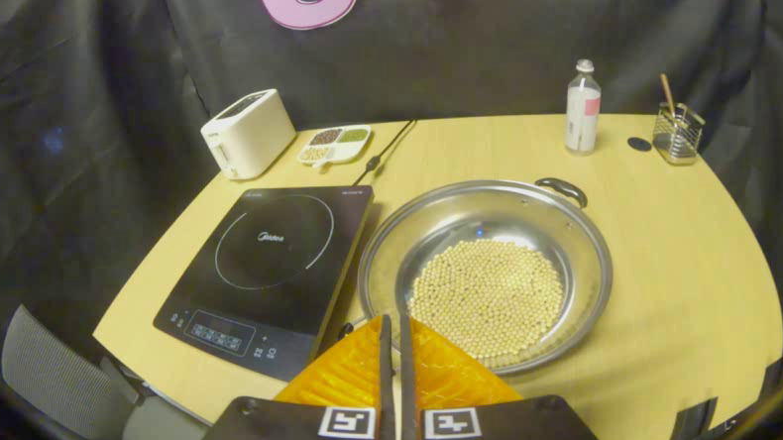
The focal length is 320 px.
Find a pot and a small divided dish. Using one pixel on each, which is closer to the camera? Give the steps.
Pot: at (486, 273), depth ≈ 37.7 cm
Small divided dish: at (335, 143), depth ≈ 69.9 cm
Depths: 37.7 < 69.9
Closer to the camera: pot
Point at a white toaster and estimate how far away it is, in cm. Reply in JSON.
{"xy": [246, 134], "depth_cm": 61.8}
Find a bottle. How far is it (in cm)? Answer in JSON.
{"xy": [582, 107], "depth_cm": 46.9}
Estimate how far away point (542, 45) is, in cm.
55.1
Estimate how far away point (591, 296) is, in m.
0.266
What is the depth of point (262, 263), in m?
0.388
